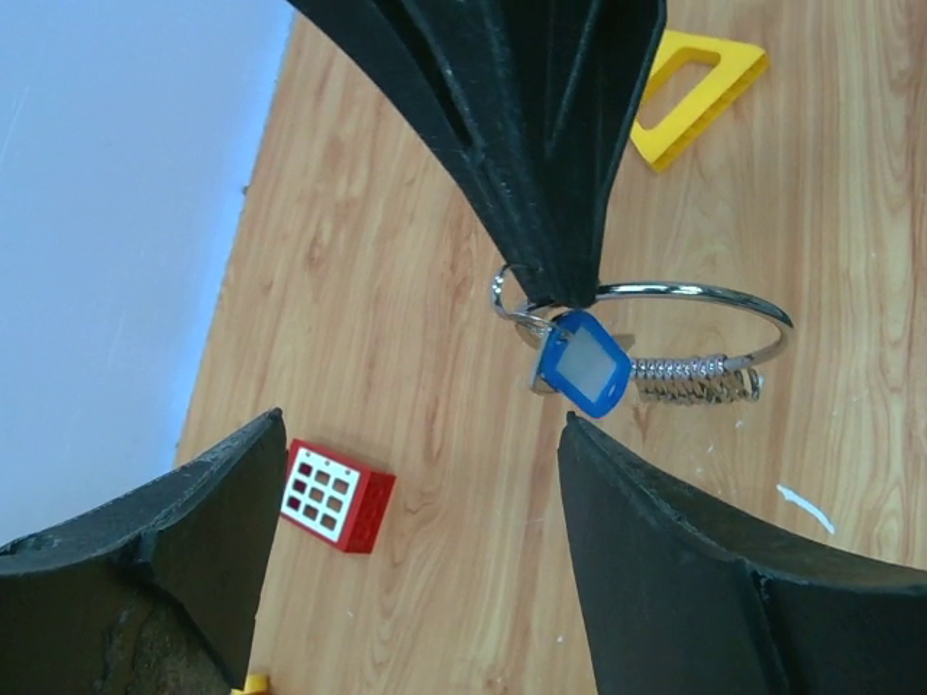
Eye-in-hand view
Operator: With two side-by-side cameras at this spot, which would have the bigger pixel offset between views: the blue tag seen at (581, 362) or the yellow triangular block seen at (735, 58)?
Robot: The blue tag
Operator: To guide a person at the camera from the yellow triangular block seen at (735, 58) to the blue tag seen at (581, 362), do I say go left or right?
Robot: Left
Operator: Looking through the wrist camera, on which side of the gripper would you not find the yellow triangular block seen at (735, 58): left or right?
Robot: Left
